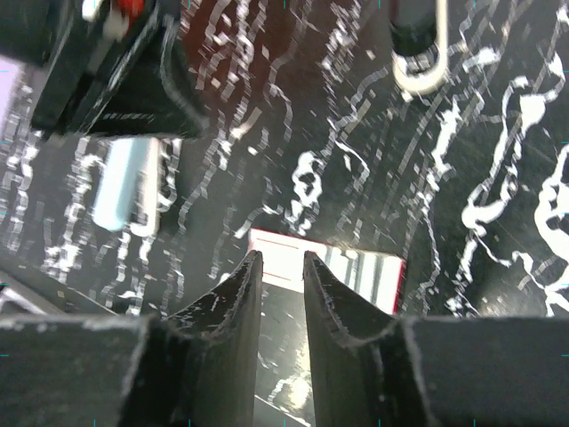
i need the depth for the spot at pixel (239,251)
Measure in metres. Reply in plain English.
From where the picture was taken, the spot at pixel (239,251) is about 0.306 m away.
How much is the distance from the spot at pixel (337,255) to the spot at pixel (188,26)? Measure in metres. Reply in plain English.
Straight-line distance, the spot at pixel (337,255) to the spot at pixel (188,26): 0.305 m.
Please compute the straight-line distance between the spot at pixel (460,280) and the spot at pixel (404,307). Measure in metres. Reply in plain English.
The real-world distance between the spot at pixel (460,280) and the spot at pixel (404,307) is approximately 0.040 m.
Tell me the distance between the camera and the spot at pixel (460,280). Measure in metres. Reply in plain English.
Looking through the camera, the spot at pixel (460,280) is about 0.225 m away.
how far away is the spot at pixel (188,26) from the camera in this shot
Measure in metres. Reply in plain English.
By my estimate, the spot at pixel (188,26) is 0.379 m from the camera.
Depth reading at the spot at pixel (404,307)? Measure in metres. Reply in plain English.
The spot at pixel (404,307) has a depth from the camera of 0.238 m.
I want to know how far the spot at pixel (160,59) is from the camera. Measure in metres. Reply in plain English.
The camera's distance to the spot at pixel (160,59) comes out to 0.152 m.
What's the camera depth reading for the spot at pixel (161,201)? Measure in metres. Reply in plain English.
The picture puts the spot at pixel (161,201) at a depth of 0.358 m.
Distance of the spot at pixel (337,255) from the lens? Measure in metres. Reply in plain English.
In this image, the depth of the spot at pixel (337,255) is roughly 0.257 m.
